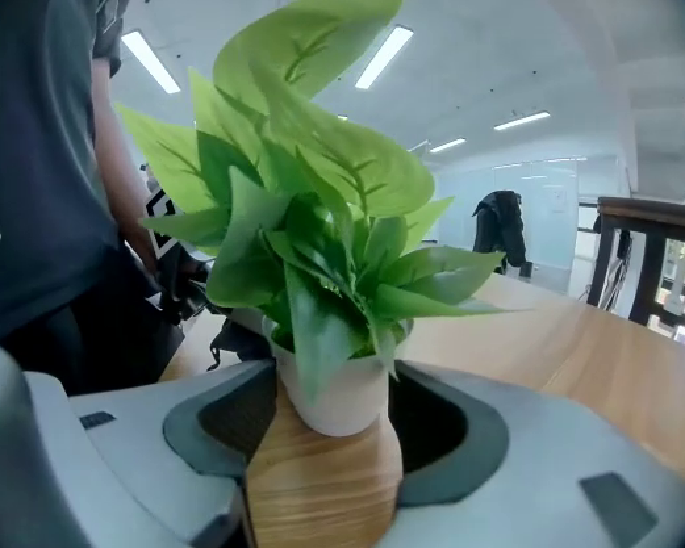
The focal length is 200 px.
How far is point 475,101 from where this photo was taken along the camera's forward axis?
2.89 metres

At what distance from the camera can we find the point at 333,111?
3.60 m

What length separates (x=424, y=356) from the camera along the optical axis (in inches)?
10.05

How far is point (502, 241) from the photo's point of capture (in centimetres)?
147.8

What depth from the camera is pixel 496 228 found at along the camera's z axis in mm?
1443

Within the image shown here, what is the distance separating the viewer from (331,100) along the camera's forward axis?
3.21 meters
